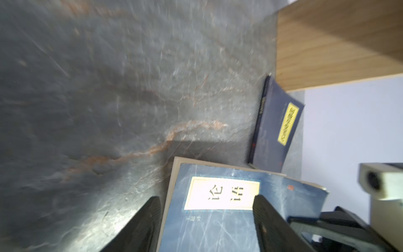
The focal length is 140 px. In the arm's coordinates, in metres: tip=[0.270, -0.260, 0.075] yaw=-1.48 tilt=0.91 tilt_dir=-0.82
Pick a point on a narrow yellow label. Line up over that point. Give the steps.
Narrow yellow label: pixel (288, 124)
Going straight down, the gripper lands at: (157, 183)
Error right in the image ≈ 0.317 m
Error up in the image ≈ 0.059 m
Image right, in the arm's axes = (cos(yaw), sin(yaw)) = (cos(-1.48), sin(-1.48)) = (0.091, -0.996)
Image up, in the arm's axes = (-sin(yaw), cos(yaw)) = (0.996, 0.091)
Move = error right · image right + error up · image up = 0.317 · (0.091, -0.996) + 0.059 · (0.996, 0.091) = (0.088, -0.310) m
Target = tip + move = (0.270, -0.260) + (0.088, -0.310) = (0.358, -0.570) m
Distance to move = √(0.088² + (-0.310)²) = 0.322 m
Lined up already (within 0.02 m)? 0.322 ≥ 0.02, so no
